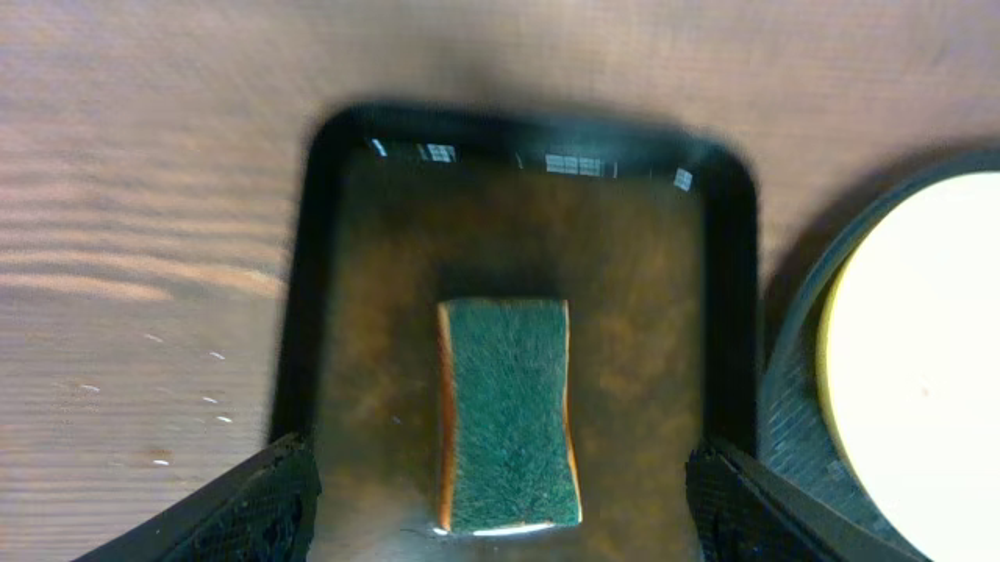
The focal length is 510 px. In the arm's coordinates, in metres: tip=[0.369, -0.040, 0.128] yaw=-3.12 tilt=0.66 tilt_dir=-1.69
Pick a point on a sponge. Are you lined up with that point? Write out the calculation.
Sponge: at (505, 414)
Spot straight below the gripper: (472, 420)
Offset right in the image ≈ 0.013 m
Offset up in the image ≈ 0.003 m
Image right, in the arm's axes = (cos(yaw), sin(yaw)) = (cos(-3.12), sin(-3.12)) = (-1.000, -0.022)
Image up, in the arm's axes = (-sin(yaw), cos(yaw)) = (0.022, -1.000)
Move = offset right × image right + offset up × image up = 0.013 × (-1.000, -0.022) + 0.003 × (0.022, -1.000) = (-0.013, -0.003) m
Goal = tip + move = (0.369, -0.040) + (-0.013, -0.003) = (0.356, -0.043) m
Length of the move = √((-0.013)² + (-0.003)²) = 0.013 m
Lined up (within 0.02 m)? 0.013 < 0.02, so yes
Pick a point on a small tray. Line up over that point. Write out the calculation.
Small tray: at (722, 297)
Spot straight below the gripper: (472, 420)
Offset right in the image ≈ 0.111 m
Offset up in the image ≈ 0.053 m
Image right, in the arm's axes = (cos(yaw), sin(yaw)) = (cos(-3.12), sin(-3.12)) = (-1.000, -0.022)
Image up, in the arm's axes = (-sin(yaw), cos(yaw)) = (0.022, -1.000)
Move = offset right × image right + offset up × image up = 0.111 × (-1.000, -0.022) + 0.053 × (0.022, -1.000) = (-0.110, -0.055) m
Goal = tip + move = (0.369, -0.040) + (-0.110, -0.055) = (0.259, -0.095) m
Length of the move = √((-0.110)² + (-0.055)²) = 0.123 m
Lined up already (within 0.02 m)? 0.123 ≥ 0.02, so no
